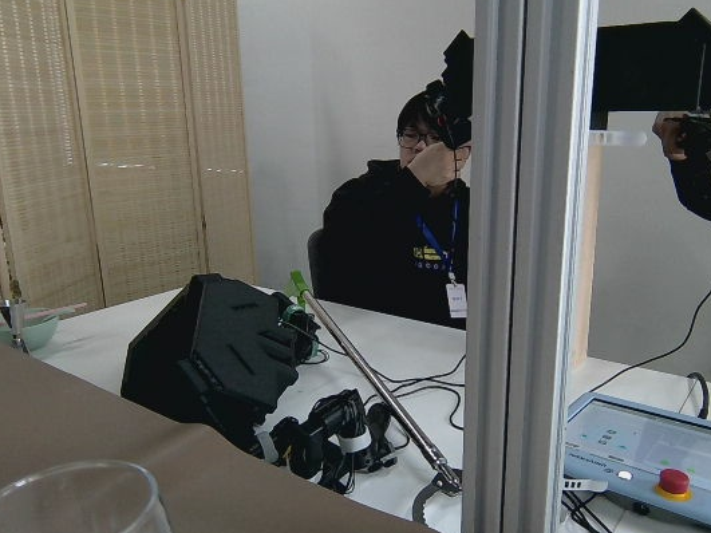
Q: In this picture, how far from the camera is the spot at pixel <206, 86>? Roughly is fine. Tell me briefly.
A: Somewhere near 2.3 meters.
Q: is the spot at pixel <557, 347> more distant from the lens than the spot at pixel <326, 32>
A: No
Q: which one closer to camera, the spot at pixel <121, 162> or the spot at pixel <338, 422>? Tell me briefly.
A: The closer one is the spot at pixel <338, 422>.
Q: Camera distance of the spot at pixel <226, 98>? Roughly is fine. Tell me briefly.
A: 2.4 meters or so.
